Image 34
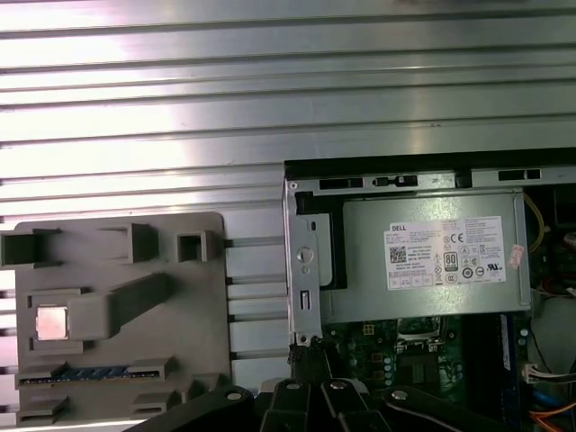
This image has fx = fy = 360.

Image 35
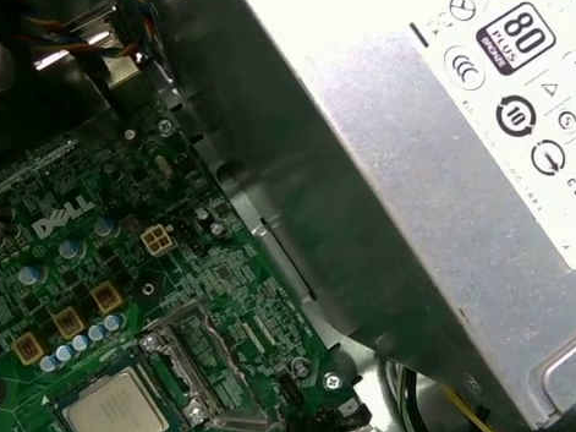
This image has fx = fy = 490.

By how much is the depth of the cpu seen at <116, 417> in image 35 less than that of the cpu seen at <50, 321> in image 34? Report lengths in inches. 6.4 inches
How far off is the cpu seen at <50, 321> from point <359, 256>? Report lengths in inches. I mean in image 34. 12.7 inches
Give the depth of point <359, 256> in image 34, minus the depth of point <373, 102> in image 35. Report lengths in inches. 5.9 inches
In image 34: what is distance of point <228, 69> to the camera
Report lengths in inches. 15.3 inches
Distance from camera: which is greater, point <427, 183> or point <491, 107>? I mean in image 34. point <491, 107>
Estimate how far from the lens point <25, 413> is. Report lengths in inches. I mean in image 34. 13.5 inches
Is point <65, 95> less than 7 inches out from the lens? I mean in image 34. no
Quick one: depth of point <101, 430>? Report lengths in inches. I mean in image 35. 7.5 inches
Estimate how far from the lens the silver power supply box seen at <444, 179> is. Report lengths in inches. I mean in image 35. 2.9 inches
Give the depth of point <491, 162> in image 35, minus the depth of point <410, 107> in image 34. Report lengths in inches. -12.5 inches
